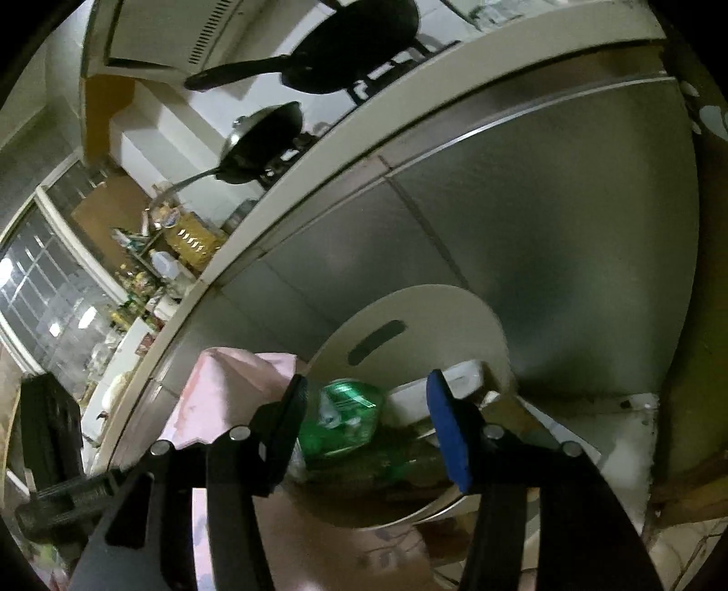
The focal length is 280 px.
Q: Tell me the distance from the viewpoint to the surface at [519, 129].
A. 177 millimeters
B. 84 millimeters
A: A. 177 millimeters
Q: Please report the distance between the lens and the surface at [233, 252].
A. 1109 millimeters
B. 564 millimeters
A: B. 564 millimeters
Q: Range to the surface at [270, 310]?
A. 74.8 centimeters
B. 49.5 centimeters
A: A. 74.8 centimeters
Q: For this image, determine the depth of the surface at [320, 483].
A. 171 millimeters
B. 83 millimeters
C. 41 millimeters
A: A. 171 millimeters
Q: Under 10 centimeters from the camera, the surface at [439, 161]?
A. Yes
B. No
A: B. No
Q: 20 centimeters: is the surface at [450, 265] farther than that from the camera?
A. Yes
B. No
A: A. Yes
